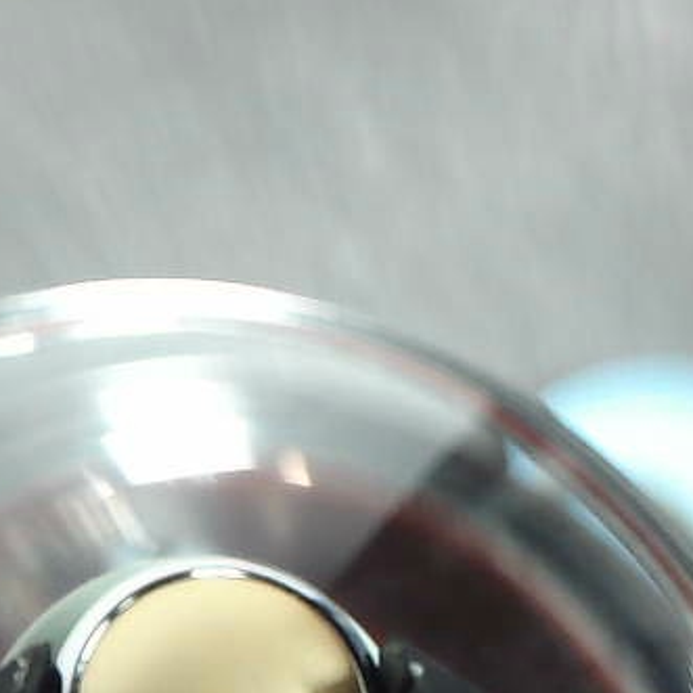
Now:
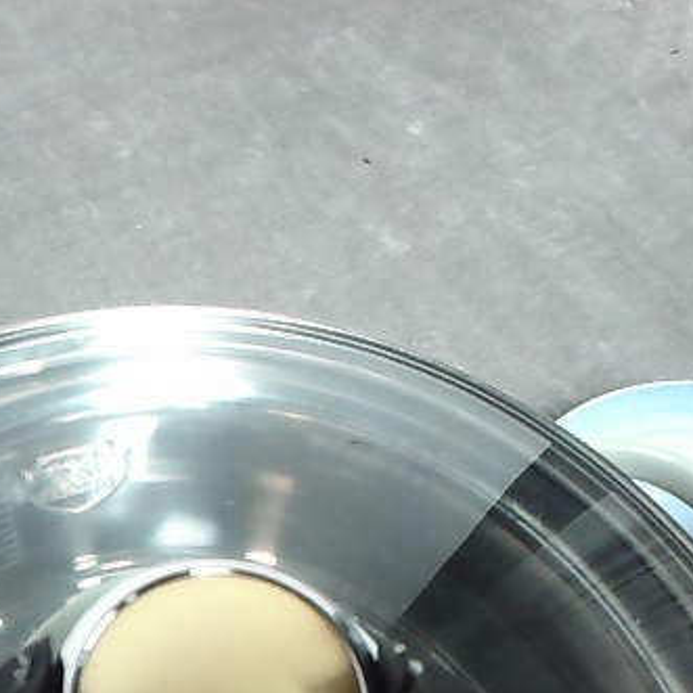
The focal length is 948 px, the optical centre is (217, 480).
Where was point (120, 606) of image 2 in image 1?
moved
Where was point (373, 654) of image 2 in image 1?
on the gripper
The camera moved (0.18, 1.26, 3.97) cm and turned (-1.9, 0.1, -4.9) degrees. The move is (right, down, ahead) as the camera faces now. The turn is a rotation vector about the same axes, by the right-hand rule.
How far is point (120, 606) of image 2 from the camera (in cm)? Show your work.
Match in image 1: it moved, so can't triangulate
Depth by eye ≈ 12.7 cm
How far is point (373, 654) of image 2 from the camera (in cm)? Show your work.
Match in image 1: it moves with the camera, so can't triangulate
Depth by eye ≈ 12.6 cm
